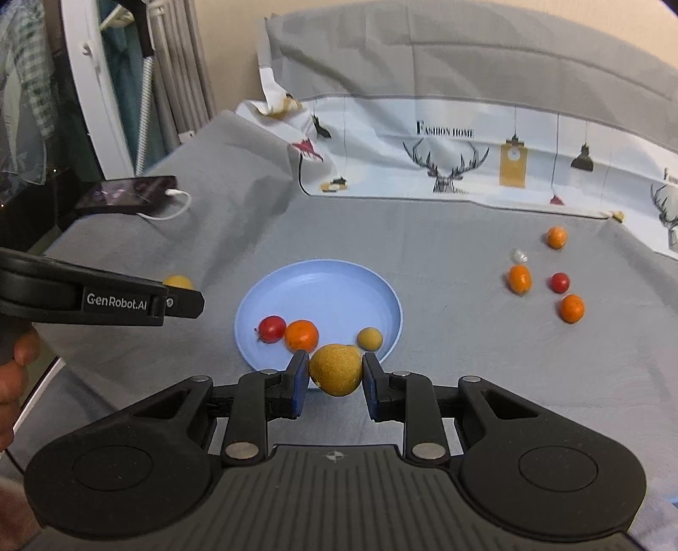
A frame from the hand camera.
Question: In the actual world, the spot at pixel [472, 251] is how far from the spot at pixel [120, 143], in inches? Leave out the unit.
Answer: 45.1

Question: Along the viewing direction, how far away is the spot at pixel [120, 143], in inches? Leave out the unit.
Answer: 33.6

Question: What depth does the camera see the spot at pixel [399, 33] at, in inches? Leave out the unit.
Answer: 20.4

